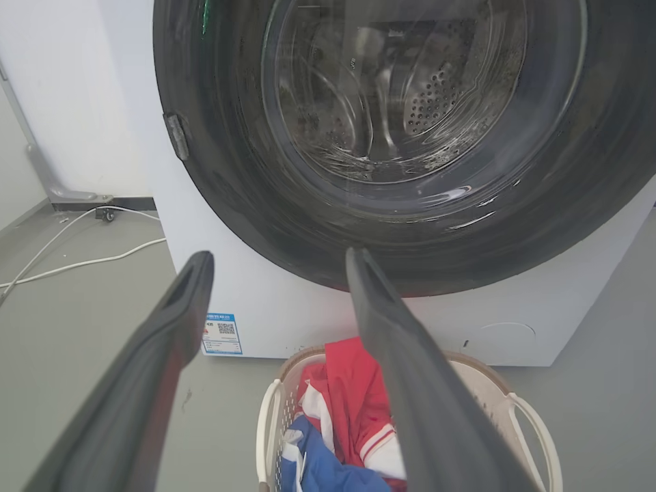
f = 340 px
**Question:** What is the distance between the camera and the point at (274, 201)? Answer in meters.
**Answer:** approx. 0.377 m

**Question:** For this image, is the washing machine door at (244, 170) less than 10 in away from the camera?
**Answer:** no

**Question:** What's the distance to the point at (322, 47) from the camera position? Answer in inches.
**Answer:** approx. 13.3 in

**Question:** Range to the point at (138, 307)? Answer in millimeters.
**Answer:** approx. 733 mm

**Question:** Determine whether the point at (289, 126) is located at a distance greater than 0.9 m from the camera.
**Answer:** no

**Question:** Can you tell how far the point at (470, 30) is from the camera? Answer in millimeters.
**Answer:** approx. 338 mm

